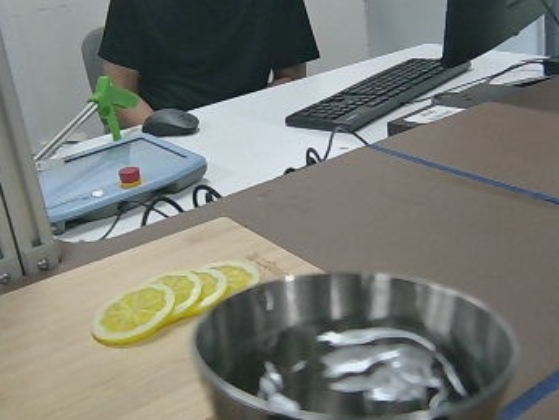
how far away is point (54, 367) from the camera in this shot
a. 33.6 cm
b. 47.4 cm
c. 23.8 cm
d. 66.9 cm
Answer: b.
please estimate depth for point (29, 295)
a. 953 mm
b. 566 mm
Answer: b.
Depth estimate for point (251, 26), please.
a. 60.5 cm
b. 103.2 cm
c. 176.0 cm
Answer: c.
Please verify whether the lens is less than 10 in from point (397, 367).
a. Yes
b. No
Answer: a.
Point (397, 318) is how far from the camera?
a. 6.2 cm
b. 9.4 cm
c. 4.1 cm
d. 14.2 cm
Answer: d.
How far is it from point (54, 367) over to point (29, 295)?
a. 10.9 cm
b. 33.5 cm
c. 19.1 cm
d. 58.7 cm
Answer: a.
